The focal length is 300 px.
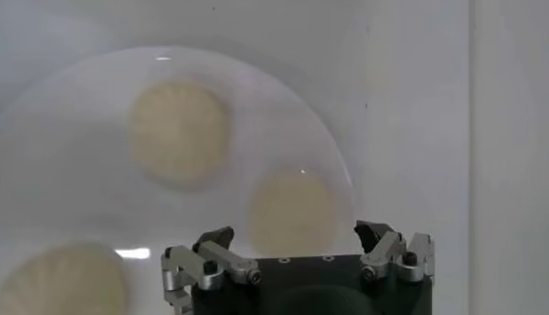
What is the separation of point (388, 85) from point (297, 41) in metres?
0.121

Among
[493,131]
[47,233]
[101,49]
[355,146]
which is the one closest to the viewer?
[47,233]

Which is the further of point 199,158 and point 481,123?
point 481,123

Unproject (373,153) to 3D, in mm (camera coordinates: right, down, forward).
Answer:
(112, -5, 340)

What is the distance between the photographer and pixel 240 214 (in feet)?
0.912

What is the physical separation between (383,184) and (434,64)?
0.176 meters

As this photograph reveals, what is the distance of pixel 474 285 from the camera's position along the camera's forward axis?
35.2 centimetres

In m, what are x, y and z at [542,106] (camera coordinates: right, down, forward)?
(0.361, -0.069, 0.399)

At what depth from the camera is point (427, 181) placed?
35.8 cm

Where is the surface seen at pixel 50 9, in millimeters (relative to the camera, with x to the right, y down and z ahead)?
(-189, -125, 258)

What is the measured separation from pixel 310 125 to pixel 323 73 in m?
0.071

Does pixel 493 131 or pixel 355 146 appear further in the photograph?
pixel 493 131

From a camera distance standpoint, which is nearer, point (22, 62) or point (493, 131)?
point (22, 62)

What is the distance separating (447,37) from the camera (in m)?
0.396

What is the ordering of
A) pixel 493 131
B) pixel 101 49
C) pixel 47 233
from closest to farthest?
pixel 47 233 → pixel 101 49 → pixel 493 131

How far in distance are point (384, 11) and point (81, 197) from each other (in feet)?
1.248

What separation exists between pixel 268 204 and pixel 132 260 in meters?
0.124

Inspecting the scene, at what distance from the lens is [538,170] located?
0.378 m

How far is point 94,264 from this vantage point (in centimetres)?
23.8

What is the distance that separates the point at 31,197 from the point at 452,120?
1.463ft

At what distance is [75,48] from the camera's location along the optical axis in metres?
0.261

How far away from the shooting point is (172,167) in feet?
0.867

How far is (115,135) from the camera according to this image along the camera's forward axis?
253 mm
